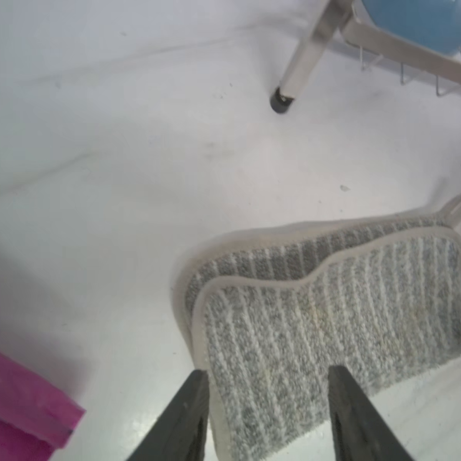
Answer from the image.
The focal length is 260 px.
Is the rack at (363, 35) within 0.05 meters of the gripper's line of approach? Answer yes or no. no
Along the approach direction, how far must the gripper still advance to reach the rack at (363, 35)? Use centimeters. 9.6 centimeters
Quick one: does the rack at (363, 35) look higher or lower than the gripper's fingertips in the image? higher
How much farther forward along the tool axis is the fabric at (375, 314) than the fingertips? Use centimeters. 9.2 centimeters
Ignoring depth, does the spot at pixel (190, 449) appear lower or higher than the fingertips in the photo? lower
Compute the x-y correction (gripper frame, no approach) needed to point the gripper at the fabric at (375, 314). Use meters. right: 0.098 meters; down: 0.061 meters
